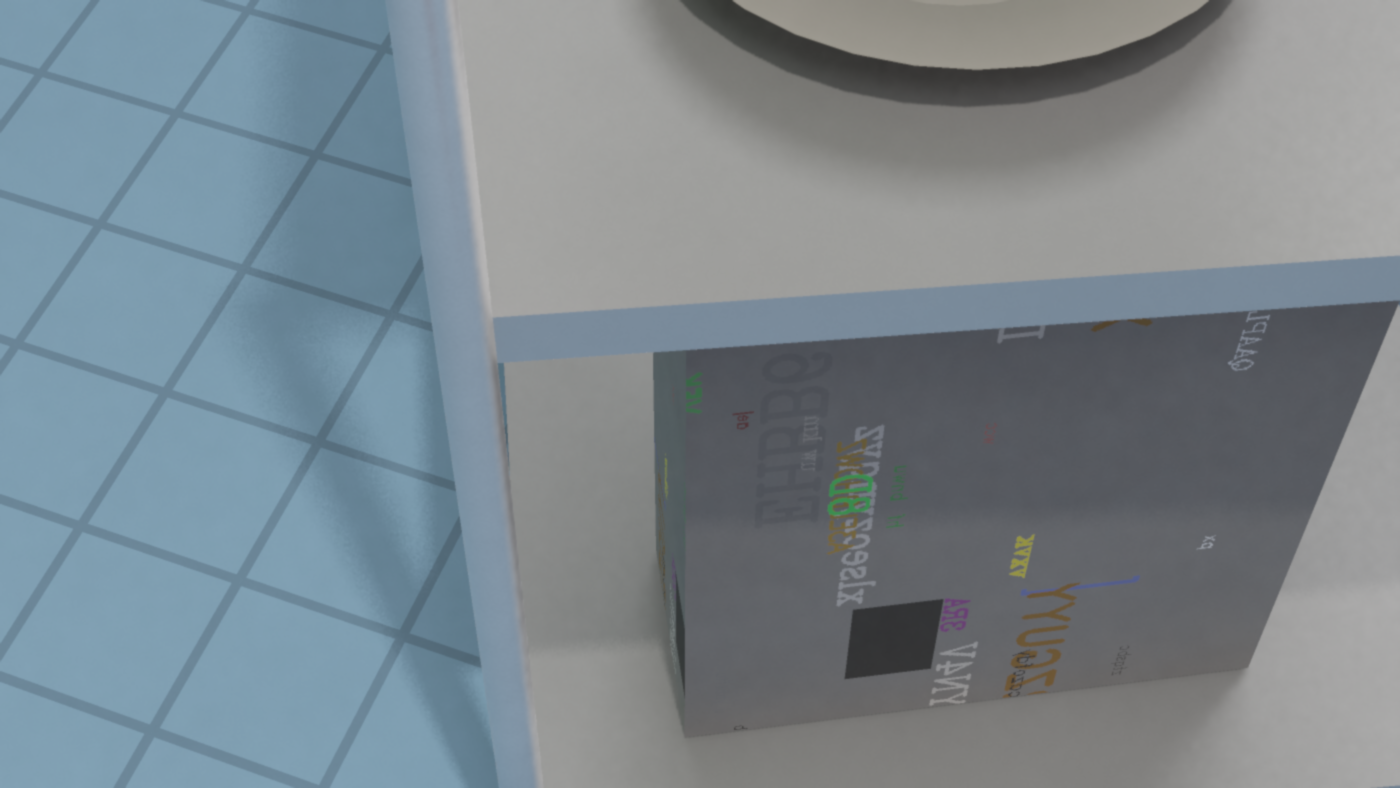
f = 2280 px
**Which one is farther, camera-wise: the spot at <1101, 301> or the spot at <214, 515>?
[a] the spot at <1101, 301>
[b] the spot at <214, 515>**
b

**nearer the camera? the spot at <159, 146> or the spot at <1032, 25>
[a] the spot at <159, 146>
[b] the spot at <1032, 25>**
b

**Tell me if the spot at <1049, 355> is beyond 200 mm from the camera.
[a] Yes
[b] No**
a

